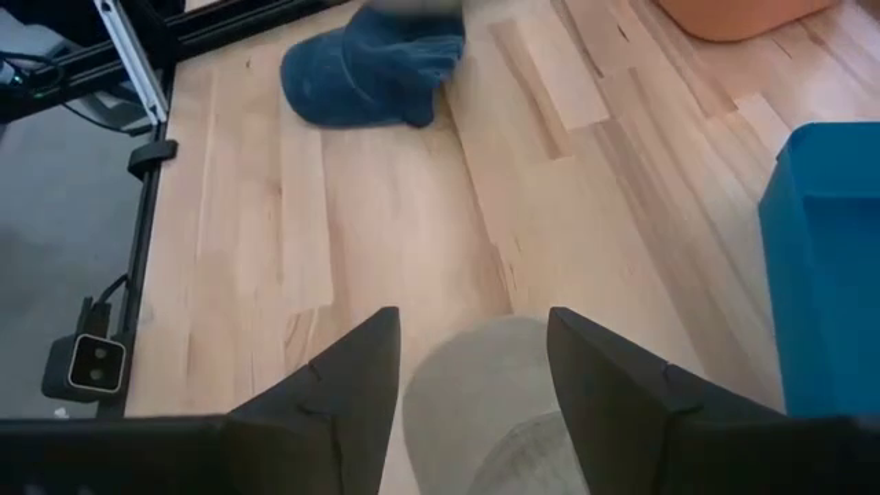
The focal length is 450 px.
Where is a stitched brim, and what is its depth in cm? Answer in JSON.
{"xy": [325, 96], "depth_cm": 45.0}
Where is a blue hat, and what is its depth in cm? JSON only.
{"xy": [365, 73], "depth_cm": 42.9}
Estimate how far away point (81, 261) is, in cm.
160.5
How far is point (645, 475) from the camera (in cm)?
6.7
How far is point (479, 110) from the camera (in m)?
0.435
